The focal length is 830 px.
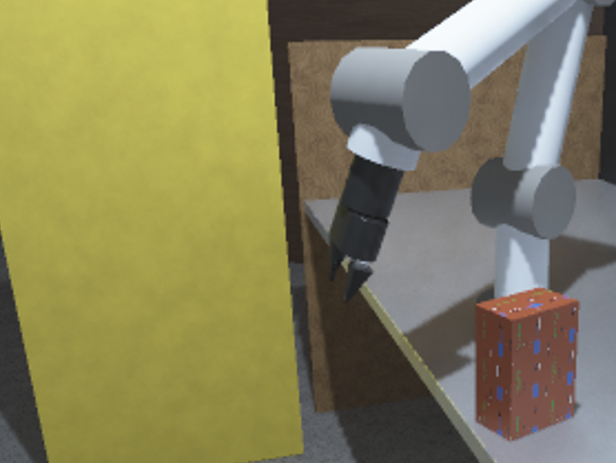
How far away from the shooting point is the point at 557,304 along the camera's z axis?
0.900 metres

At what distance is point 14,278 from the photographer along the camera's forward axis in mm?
1918

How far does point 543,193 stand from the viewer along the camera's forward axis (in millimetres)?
1159

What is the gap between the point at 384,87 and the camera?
900 mm

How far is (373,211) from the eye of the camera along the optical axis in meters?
0.965

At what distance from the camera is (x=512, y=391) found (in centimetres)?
88.6

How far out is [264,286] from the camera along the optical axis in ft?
6.575

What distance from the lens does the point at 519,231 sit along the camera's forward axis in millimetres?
1198

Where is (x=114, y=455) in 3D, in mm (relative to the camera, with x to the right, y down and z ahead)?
(-457, 536, 2048)

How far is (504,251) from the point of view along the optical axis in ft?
4.006
